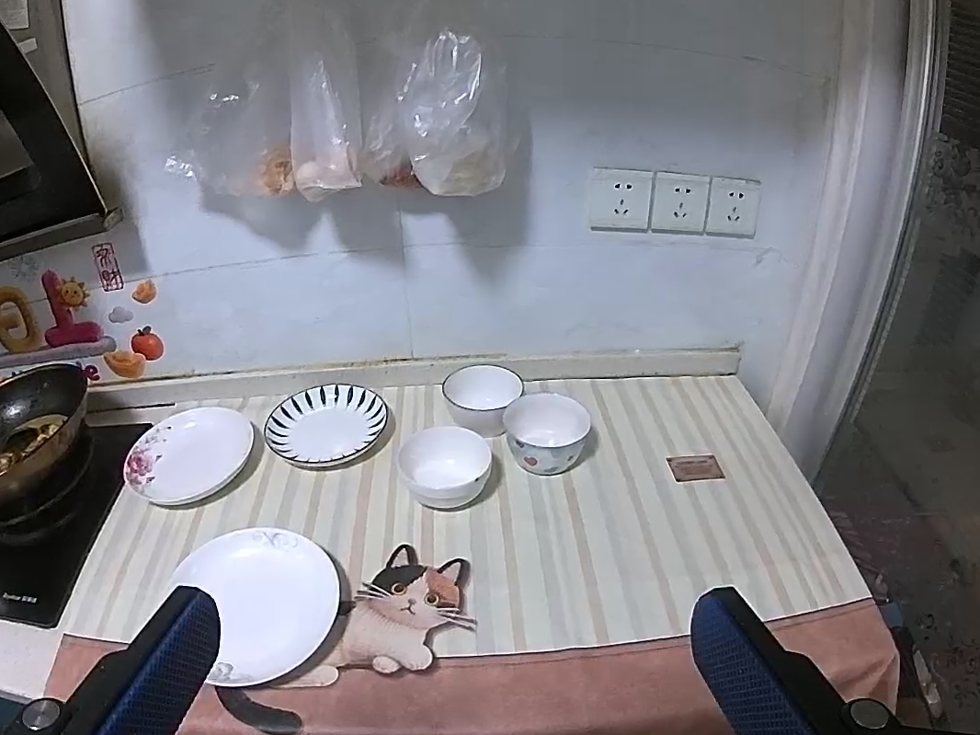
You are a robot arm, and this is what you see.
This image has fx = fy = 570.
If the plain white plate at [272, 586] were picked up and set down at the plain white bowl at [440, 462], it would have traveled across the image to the right.
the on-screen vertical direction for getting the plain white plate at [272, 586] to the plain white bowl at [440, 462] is up
